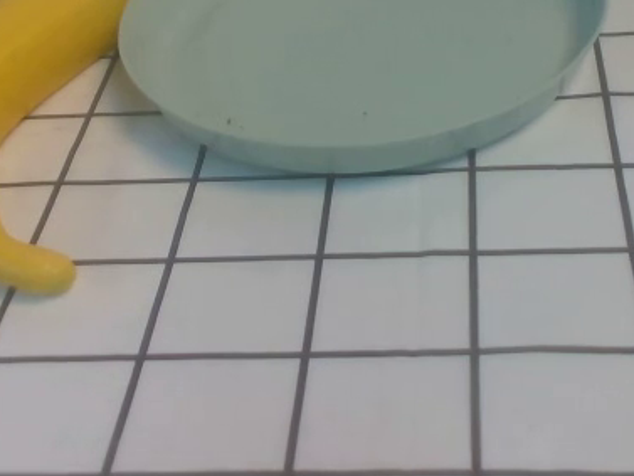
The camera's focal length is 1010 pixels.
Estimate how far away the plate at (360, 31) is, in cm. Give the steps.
True size ≈ 17.9 cm
Edges: (120, 31), (597, 31)
Size in the image = 597 − 120 = 477 px
Distance = focal length × true size / size in the image = 1010 × 17.9 / 477 = 37.9 cm
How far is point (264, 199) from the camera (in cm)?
34.1
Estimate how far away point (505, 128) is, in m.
0.347
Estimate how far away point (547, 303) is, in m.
0.298
